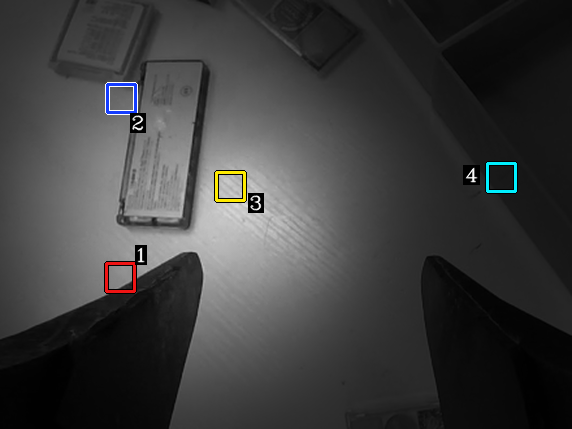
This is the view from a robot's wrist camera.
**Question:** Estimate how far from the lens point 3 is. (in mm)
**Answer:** 374 millimetres

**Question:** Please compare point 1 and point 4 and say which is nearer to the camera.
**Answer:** Point 4

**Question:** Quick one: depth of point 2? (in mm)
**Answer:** 410 millimetres

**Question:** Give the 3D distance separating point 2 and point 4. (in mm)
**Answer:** 290 millimetres

